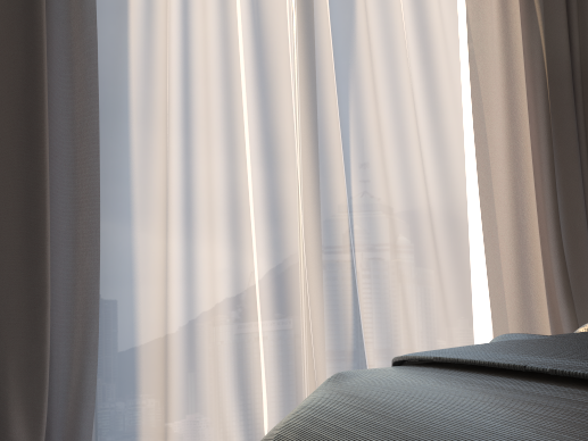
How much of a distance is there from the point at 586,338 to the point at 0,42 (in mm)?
2157

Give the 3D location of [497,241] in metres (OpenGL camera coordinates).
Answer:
(0.80, -0.08, -3.88)

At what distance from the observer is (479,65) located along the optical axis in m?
3.90

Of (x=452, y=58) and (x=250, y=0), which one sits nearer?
(x=250, y=0)

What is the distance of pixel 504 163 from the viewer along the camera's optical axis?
12.9ft

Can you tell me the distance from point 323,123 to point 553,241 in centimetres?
103

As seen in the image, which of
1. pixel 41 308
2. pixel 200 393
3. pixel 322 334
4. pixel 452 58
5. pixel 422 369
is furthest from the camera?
pixel 452 58

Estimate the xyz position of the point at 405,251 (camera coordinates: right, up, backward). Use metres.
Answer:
(0.42, -0.12, -3.76)

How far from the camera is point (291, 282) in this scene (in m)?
3.51

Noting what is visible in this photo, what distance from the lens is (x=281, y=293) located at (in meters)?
3.54

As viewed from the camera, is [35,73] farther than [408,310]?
No

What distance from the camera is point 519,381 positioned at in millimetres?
1365

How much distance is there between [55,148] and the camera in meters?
3.23

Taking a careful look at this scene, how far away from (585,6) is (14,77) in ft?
7.69

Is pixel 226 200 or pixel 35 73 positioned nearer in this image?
pixel 35 73

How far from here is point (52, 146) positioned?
324 cm

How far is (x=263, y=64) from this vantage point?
357cm

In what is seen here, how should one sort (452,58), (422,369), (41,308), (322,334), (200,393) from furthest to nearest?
(452,58), (322,334), (200,393), (41,308), (422,369)

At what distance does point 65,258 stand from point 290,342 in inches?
32.2

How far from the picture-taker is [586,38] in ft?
13.5

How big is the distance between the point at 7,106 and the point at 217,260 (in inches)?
32.9

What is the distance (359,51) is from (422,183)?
55 centimetres

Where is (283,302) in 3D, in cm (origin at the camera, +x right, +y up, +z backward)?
(-3, -28, -353)
